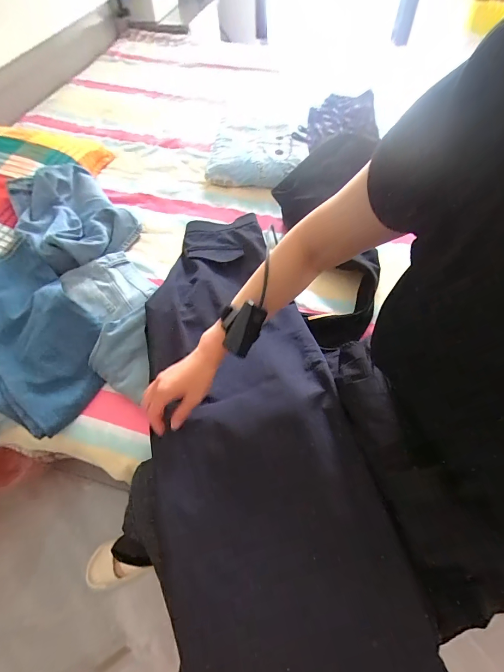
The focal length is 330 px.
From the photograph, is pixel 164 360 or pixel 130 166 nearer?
pixel 164 360

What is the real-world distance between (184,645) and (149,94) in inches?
69.40

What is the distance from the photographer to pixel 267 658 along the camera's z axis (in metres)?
0.375

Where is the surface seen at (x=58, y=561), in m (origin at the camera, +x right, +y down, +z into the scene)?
(-0.525, 0.611, 0.884)

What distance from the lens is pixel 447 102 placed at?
0.260 meters

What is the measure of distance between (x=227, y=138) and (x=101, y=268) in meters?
0.563

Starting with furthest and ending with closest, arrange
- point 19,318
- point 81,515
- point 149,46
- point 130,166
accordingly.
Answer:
1. point 149,46
2. point 130,166
3. point 81,515
4. point 19,318

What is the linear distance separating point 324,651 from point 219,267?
25.79 inches

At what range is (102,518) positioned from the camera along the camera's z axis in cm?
96.2

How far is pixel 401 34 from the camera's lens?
2021 mm

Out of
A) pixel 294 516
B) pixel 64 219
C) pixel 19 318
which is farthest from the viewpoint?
pixel 64 219

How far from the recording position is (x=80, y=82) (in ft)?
4.211

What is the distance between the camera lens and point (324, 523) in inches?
15.98

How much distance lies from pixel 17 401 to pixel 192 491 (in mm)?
357

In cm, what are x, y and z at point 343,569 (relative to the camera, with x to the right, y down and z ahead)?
(10.8, 27.3, 38.3)

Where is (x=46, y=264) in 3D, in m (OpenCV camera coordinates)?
(-0.463, -0.161, 0.737)

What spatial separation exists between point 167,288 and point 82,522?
2.488 ft

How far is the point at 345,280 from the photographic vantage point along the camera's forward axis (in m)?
0.664

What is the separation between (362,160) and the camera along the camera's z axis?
866mm

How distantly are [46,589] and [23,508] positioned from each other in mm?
212

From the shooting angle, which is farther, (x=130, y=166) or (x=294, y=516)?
(x=130, y=166)

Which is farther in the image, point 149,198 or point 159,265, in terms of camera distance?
point 149,198

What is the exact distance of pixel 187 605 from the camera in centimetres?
40.1
